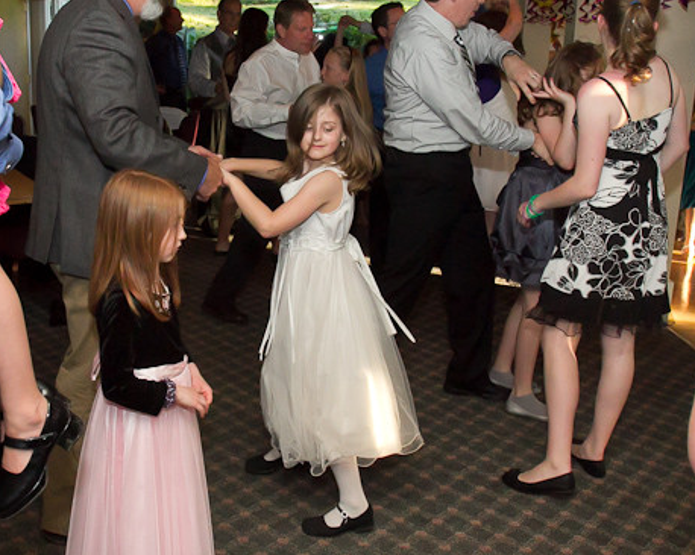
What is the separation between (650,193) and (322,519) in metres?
1.53

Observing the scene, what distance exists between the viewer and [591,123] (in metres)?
2.79

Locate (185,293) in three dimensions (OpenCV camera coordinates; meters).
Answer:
(-1.00, 0.10, 5.33)

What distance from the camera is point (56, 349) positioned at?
4.28m

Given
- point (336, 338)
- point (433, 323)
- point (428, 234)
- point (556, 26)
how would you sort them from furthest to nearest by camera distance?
point (556, 26)
point (433, 323)
point (428, 234)
point (336, 338)

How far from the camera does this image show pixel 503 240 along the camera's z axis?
3.61 m

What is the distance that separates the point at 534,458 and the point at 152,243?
1.89 metres

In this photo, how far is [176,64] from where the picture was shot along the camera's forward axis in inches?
319

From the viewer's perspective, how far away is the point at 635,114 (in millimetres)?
2817

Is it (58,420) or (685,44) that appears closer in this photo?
(58,420)

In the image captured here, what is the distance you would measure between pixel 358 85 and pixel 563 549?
302 cm

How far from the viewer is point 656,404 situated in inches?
154

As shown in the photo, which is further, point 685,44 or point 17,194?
point 685,44

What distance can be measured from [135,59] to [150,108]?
0.14m

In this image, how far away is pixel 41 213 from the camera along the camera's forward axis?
242 cm

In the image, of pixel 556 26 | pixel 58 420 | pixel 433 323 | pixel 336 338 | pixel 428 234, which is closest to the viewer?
pixel 58 420

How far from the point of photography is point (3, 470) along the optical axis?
1392mm

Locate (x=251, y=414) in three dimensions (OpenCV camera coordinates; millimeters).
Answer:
(-404, 575, 3622)

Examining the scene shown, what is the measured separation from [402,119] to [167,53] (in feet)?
16.5

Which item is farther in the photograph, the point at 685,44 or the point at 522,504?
the point at 685,44

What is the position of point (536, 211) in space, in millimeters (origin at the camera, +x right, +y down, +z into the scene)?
(696, -243, 3221)

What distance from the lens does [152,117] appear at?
2.45m

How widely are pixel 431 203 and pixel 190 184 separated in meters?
1.47
